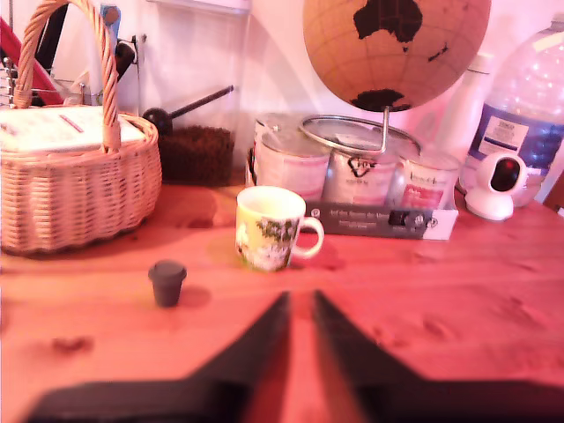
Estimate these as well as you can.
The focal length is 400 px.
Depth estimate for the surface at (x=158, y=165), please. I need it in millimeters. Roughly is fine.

518 mm

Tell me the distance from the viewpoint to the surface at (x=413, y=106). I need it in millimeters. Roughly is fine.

547 mm

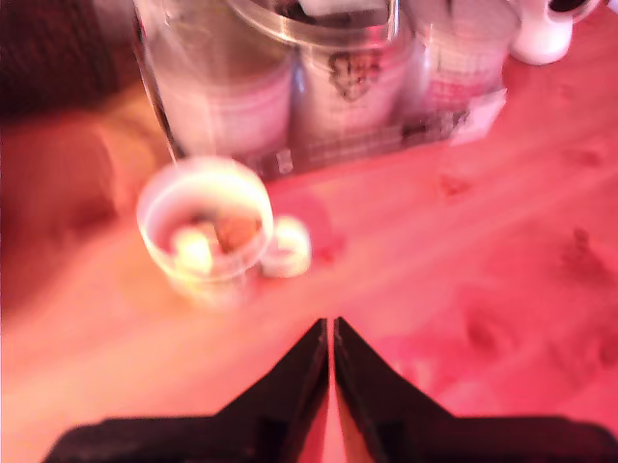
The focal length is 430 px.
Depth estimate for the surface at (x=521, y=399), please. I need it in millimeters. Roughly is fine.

322 mm

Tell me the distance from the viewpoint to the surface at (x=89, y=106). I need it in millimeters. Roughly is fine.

408 mm

